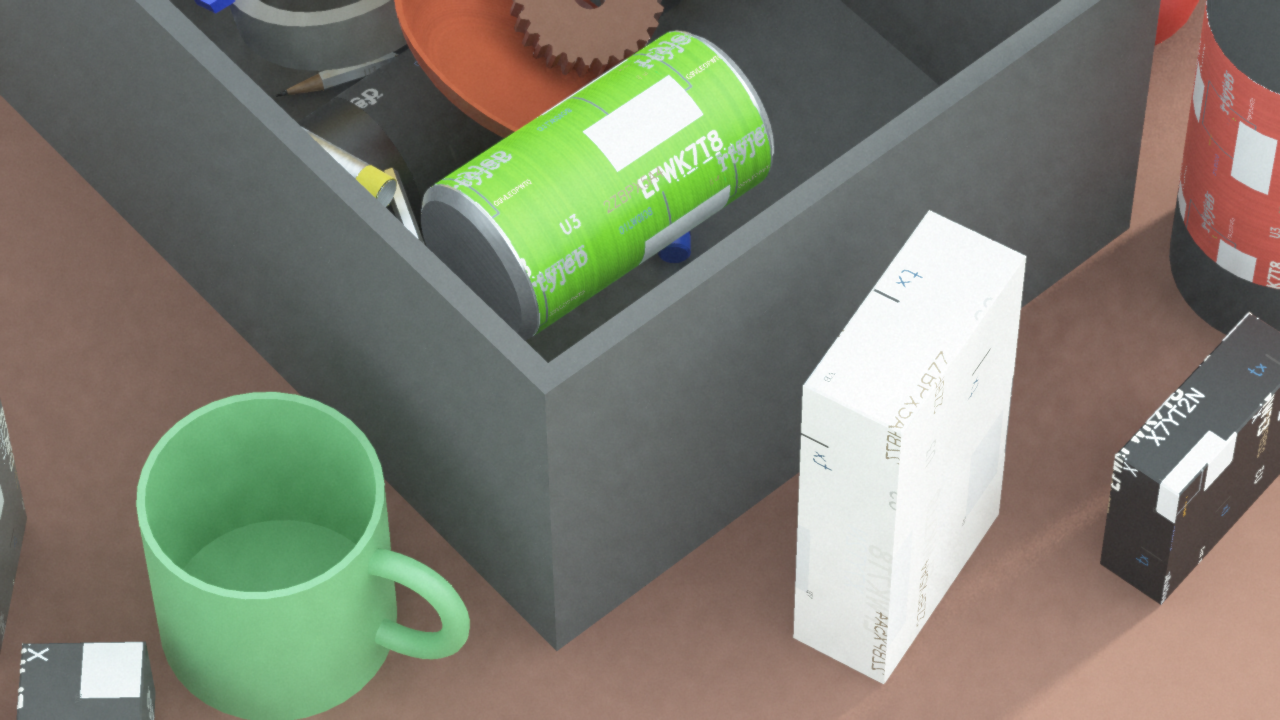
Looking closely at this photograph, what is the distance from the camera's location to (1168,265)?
1767 millimetres

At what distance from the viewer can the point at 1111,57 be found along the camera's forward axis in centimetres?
166.3

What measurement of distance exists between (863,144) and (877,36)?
25.0 cm

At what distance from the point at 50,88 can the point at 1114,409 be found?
43.9 centimetres

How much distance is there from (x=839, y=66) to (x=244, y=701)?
1.252 ft

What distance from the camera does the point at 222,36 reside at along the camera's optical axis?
1834 millimetres

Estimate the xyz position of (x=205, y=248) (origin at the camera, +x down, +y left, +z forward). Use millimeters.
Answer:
(-43, 169, 1725)

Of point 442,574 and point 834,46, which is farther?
point 834,46

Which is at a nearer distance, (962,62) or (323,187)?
(323,187)

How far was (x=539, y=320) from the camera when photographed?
161.0 cm

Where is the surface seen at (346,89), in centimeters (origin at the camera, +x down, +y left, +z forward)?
(-11.1, 12.0, 181.8)

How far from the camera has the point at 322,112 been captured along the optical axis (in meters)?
1.741

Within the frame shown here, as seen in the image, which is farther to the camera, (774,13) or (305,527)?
(774,13)

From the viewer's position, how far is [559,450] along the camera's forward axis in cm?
156.2

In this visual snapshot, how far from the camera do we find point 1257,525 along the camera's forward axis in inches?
66.78

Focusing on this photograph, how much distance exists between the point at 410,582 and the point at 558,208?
145 mm

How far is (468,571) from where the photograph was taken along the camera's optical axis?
1687mm
